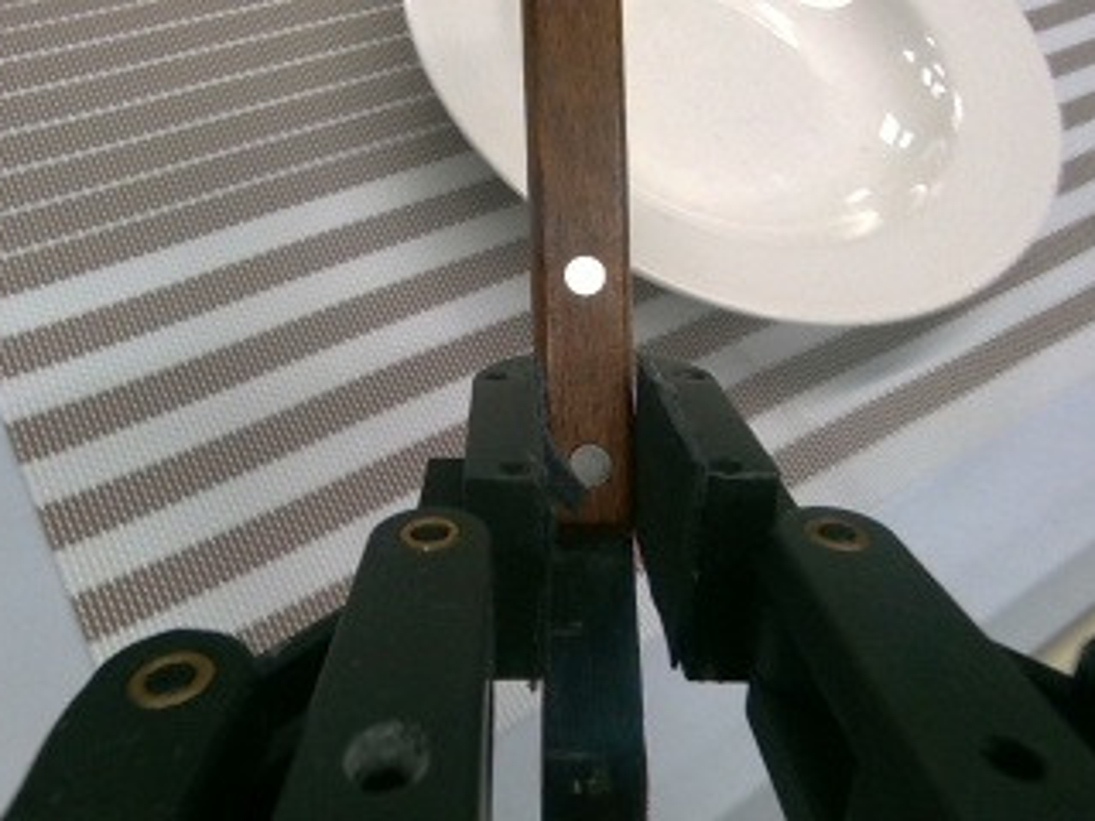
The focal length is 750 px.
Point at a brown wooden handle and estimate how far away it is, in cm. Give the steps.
Position in the image: (597, 350)
Endpoints: (531, 266), (627, 263)
Apparent span = sqrt((627 - 531)^2 + (266 - 263)^2) = 96 px
Actual span ≈ 1.3 cm
Depth = focal length * actual span / apparent span = 750 * 1.3 / 96 = 10.2 cm
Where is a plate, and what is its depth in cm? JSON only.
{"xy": [846, 128], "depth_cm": 25.5}
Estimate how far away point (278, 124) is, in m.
0.223
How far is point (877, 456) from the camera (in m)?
0.220
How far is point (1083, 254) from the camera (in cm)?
26.9
